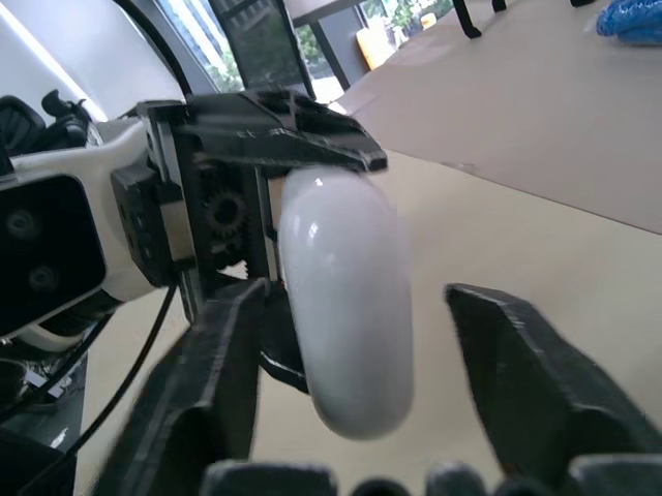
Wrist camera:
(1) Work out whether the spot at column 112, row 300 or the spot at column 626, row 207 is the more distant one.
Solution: The spot at column 626, row 207 is farther.
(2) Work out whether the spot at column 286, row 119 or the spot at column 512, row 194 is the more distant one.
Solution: The spot at column 512, row 194 is farther.
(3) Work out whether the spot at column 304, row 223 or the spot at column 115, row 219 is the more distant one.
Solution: The spot at column 115, row 219 is farther.
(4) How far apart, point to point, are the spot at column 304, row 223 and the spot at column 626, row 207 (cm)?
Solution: Roughly 24.0 cm in a straight line.
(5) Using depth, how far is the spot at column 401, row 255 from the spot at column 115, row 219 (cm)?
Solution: It's about 11.1 cm.
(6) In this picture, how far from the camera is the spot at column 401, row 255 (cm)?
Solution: It's about 7.5 cm away.
